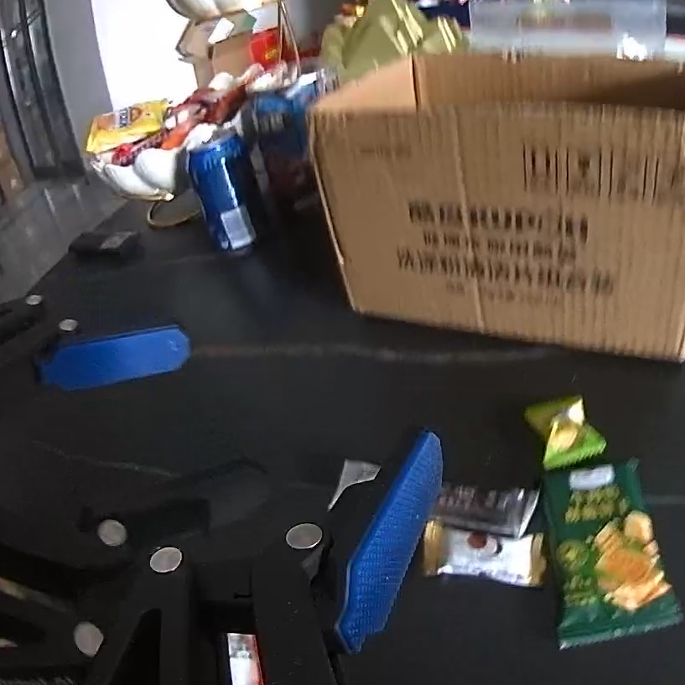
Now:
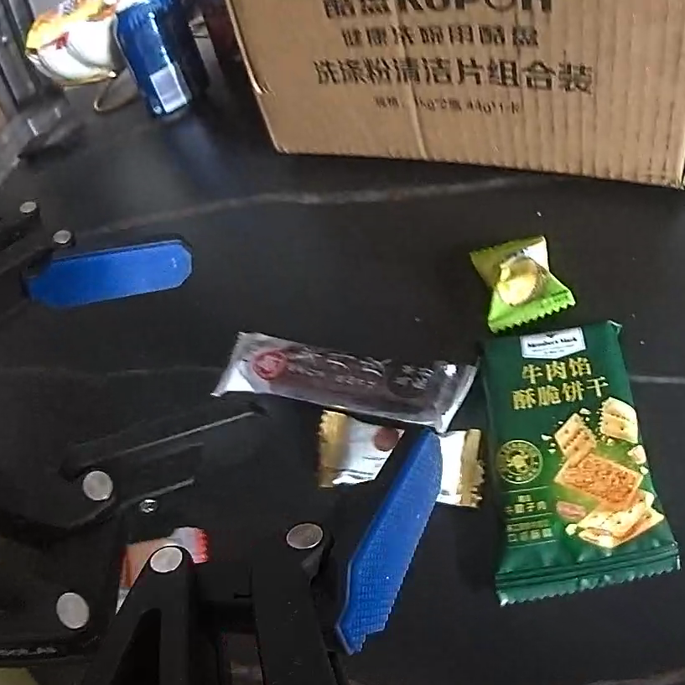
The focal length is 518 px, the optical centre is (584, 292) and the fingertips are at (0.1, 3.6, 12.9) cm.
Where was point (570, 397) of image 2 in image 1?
[604, 513]
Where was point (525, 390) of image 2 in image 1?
[573, 508]
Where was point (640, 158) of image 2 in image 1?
[647, 341]
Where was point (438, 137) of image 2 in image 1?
[495, 317]
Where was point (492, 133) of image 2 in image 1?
[538, 318]
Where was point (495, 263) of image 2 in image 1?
[545, 419]
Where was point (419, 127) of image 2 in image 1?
[480, 309]
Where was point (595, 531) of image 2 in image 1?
[623, 598]
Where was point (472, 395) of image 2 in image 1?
[537, 512]
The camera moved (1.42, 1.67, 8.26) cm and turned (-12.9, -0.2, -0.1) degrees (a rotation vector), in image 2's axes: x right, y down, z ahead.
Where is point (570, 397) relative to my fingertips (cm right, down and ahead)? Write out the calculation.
Same point in image 1: (604, 513)
Lens distortion: noticeable, but triangulation still works here
With the camera's turn undone = (604, 513) rotated by (12.9, 0.2, 0.1) degrees = (604, 385)
Parallax in x = 604 - 570 = 34 px
Pixels from centre = 604 - 584 = 20 px
Depth = (focal length · move right - pixels from centre · move ahead) / parallax = (518 · 1.42 - 20 · 8.26) / 34 = (735.56 - 165.2) / 34 = 570.36 / 34 = 16.8 cm
Right of the camera = (x - centre x) · depth / focal length = (570 - 584) · 16.8 / 518 = -0.5 cm
Down from the camera = (y - centre y) · depth / focal length = (397 - 292) · 16.8 / 518 = 3.4 cm
Offset = (right, down, depth) - fingertips = (-0.5, 3.4, 16.8) - (0.1, 3.6, 12.9) = (-0.6, -0.2, 3.9) cm
Between the fingers? no
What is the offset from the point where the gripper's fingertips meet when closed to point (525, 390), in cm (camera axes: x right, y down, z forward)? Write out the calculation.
Same point in image 1: (573, 508)
Lens distortion: small
With the camera's turn undone = (573, 508) rotated by (12.9, 0.2, 0.1) degrees = (575, 381)
Parallax in x = 575 - 525 = 50 px
Pixels from centre = 575 - 584 = -9 px
Depth = (focal length · move right - pixels from centre · move ahead) / parallax = (518 · 1.42 - (-9) · 8.26) / 50 = (735.56 - (-74.34)) / 50 = 809.9 / 50 = 16.2 cm
Right of the camera = (x - centre x) · depth / focal length = (525 - 584) · 16.2 / 518 = -1.8 cm
Down from the camera = (y - centre y) · depth / focal length = (390 - 292) · 16.2 / 518 = 3.1 cm
Offset = (right, down, depth) - fingertips = (-1.8, 3.1, 16.2) - (0.1, 3.6, 12.9) = (-1.9, -0.5, 3.3) cm
Between the fingers? no
